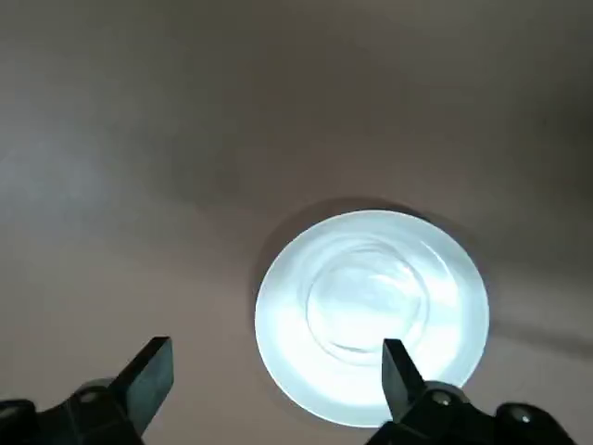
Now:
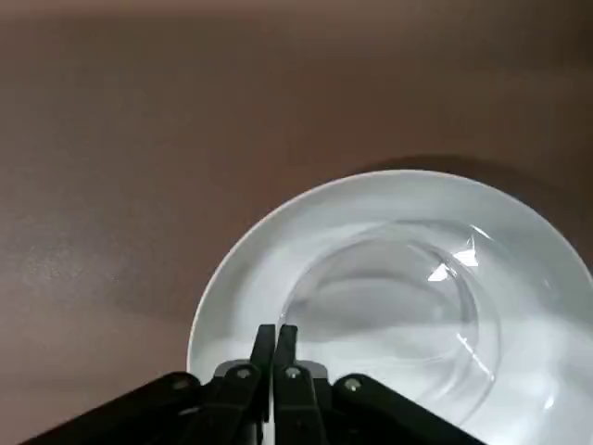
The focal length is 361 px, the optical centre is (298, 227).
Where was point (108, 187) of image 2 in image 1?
[244, 169]
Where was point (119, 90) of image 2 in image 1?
[270, 119]
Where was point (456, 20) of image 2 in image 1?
[462, 146]
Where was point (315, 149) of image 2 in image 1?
[366, 187]
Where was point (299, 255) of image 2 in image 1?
[339, 241]
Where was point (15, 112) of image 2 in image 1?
[207, 110]
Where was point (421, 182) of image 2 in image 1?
[416, 224]
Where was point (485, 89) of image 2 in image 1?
[465, 186]
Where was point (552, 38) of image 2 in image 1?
[507, 172]
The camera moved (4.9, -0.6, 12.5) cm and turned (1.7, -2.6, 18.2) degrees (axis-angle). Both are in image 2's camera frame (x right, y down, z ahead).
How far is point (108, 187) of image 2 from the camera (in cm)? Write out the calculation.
Same point in image 1: (244, 169)
Lens distortion: small
With the camera's turn undone = (244, 169) rotated by (-1.7, 2.6, -18.2) degrees = (247, 197)
Shift in x = 247 − 108 = 139 px
Pixels from centre = 247 − 298 = -51 px
Depth = (focal length × move right − pixels from centre × move ahead) / shift = (361 × 4.9 − (-51) × 12.5) / 139 = (1768.9 − (-637.5)) / 139 = 2406.4 / 139 = 17.3 cm
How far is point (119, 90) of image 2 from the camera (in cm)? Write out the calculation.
Same point in image 1: (270, 119)
Lens distortion: small
With the camera's turn undone = (270, 119) rotated by (-1.7, 2.6, -18.2) degrees = (256, 142)
Shift in x = 256 − 119 = 137 px
Pixels from centre = 256 − 298 = -42 px
Depth = (focal length × move right − pixels from centre × move ahead) / shift = (361 × 4.9 − (-42) × 12.5) / 137 = (1768.9 − (-525)) / 137 = 2293.9 / 137 = 16.7 cm
